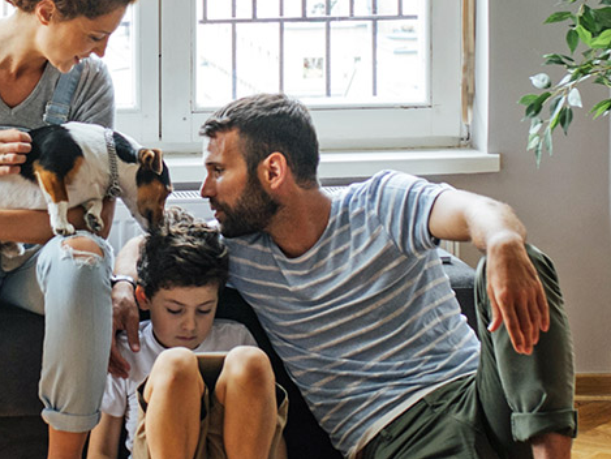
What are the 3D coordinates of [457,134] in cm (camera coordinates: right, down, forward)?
(39, -24, 420)

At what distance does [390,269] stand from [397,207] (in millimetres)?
114

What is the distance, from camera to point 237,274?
9.65 feet

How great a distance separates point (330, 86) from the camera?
4190 mm

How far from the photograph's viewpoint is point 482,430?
271 centimetres

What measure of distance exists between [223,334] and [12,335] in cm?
43

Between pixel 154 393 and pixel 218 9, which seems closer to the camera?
pixel 154 393

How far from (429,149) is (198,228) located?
140cm

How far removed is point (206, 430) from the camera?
2.84 metres

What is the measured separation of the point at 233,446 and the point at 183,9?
1.58 meters

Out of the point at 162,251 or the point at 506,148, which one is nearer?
the point at 162,251

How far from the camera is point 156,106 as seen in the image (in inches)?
161

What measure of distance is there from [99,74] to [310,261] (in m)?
0.65

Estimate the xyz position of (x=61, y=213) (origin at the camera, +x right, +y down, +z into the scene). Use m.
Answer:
(-0.43, -0.03, 2.86)

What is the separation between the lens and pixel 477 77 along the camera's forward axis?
4.15 m

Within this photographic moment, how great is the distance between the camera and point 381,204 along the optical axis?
111 inches

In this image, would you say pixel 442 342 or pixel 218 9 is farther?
pixel 218 9

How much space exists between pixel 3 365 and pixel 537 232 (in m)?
1.57

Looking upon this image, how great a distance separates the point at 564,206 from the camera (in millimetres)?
4113

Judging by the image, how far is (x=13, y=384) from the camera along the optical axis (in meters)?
3.09

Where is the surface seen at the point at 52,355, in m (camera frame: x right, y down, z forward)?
(-0.45, 0.22, 2.87)
